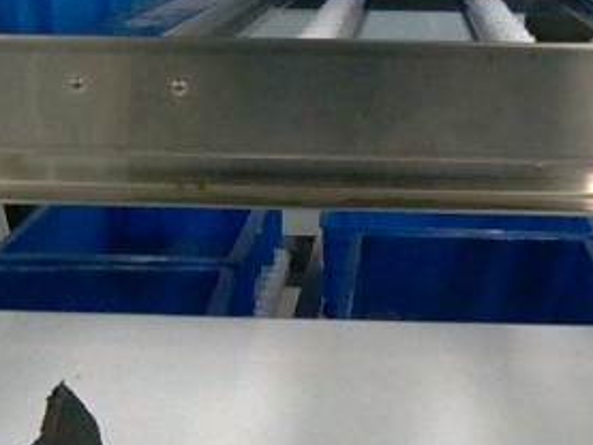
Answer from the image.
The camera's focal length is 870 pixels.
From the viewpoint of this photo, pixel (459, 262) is 124 cm away.
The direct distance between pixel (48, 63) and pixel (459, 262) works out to 85 cm.
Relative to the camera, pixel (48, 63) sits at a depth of 49 cm.
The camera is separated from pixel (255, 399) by 50 cm.
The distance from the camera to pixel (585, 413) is 47 cm.
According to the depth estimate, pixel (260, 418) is 48 cm from the camera.
